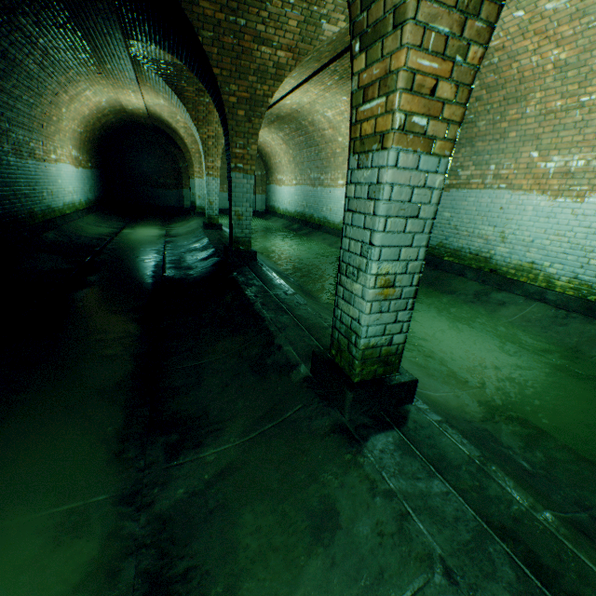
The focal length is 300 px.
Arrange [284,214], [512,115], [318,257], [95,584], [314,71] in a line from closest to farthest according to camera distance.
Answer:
1. [95,584]
2. [512,115]
3. [314,71]
4. [318,257]
5. [284,214]

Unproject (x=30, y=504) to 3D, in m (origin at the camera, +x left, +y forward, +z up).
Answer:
(1.72, 1.92, -1.33)

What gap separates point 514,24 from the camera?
4.49 m

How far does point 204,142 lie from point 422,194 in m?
9.94

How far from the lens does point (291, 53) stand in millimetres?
5094

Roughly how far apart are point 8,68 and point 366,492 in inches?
381

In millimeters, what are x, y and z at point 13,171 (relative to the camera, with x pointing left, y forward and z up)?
(6698, 7016, 2971)

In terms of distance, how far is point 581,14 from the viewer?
12.9ft

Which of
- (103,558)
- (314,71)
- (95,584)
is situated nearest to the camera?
(95,584)

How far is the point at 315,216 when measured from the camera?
13.9 m

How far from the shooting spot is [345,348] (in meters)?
2.30

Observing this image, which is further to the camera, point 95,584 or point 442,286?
point 442,286

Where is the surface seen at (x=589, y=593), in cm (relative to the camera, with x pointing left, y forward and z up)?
(-125, 128, -127)

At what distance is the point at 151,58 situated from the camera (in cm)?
733

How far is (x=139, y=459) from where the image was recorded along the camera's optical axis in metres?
2.29

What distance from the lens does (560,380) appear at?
12.5 feet

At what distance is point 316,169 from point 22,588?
14.0m

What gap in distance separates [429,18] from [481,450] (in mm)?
2583

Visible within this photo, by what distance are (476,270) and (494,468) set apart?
562 cm

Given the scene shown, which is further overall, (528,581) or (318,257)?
(318,257)

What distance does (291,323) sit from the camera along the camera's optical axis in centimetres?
369

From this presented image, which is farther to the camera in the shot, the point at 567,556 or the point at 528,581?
the point at 567,556

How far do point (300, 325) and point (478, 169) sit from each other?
563 centimetres
